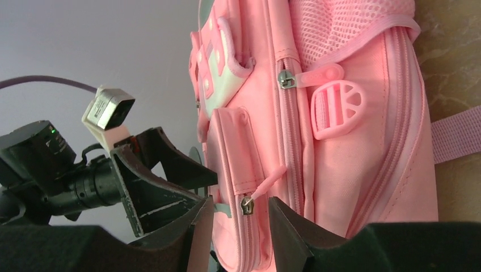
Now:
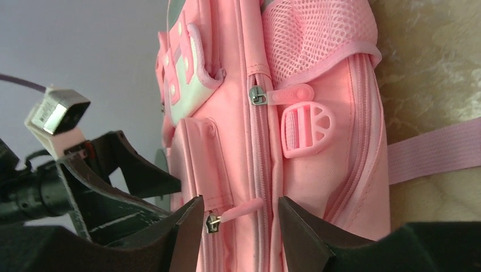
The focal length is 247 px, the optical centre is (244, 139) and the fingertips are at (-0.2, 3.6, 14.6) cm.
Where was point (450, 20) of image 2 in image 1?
out of view
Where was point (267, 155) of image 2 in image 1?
[297, 137]
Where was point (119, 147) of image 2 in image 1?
[159, 143]
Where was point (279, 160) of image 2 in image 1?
[310, 141]
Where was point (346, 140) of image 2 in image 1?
[380, 117]
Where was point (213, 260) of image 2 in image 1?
[249, 242]
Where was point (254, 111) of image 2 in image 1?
[283, 95]
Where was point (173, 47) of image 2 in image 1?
[205, 44]
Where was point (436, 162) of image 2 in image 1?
out of view
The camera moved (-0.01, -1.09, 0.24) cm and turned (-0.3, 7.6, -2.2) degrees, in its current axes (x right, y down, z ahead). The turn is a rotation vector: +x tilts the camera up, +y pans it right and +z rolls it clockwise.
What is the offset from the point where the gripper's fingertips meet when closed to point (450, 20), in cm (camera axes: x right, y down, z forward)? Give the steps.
In image 1: out of view, so can't triangulate
Depth by eye ≈ 15.1 cm
Right of the camera ≈ 12.7 cm
Down from the camera ≈ -7.4 cm
From the fingertips = (right, down, depth) - fingertips = (12.7, -7.4, 15.1) - (-0.2, 3.6, 14.6) = (12.9, -11.0, 0.5) cm
Between the fingers? no
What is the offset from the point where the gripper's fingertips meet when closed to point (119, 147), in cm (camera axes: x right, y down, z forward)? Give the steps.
In image 1: (159, 143)
Lens distortion: small
With the camera's turn undone = (159, 143) rotated by (0.3, -7.6, 2.2) degrees = (120, 138)
Disparity in y = 138 - 147 = -9 px, too small to triangulate
Depth by eye ≈ 32.7 cm
Right of the camera ≈ -16.8 cm
Down from the camera ≈ 1.1 cm
From the fingertips = (right, down, depth) - fingertips = (-16.8, 1.1, 32.7) - (-0.2, 3.6, 14.6) = (-16.6, -2.5, 18.1) cm
Between the fingers? no
